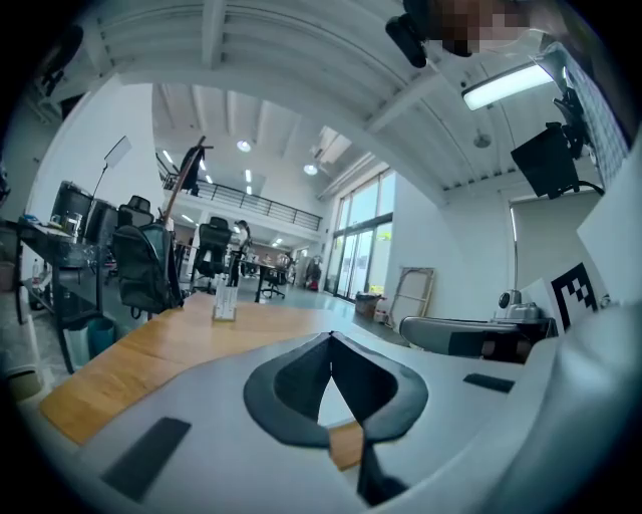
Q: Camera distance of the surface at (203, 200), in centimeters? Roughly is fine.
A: I'd say 446 cm.
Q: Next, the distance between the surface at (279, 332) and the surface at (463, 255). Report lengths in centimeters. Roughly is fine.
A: They're about 278 cm apart.
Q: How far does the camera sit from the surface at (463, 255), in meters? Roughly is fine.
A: 1.96 m or so.
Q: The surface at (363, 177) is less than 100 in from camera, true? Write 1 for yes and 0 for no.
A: 0
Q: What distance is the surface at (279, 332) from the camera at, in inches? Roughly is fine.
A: About 23 in.
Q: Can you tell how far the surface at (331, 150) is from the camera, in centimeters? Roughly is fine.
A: Looks like 449 cm.
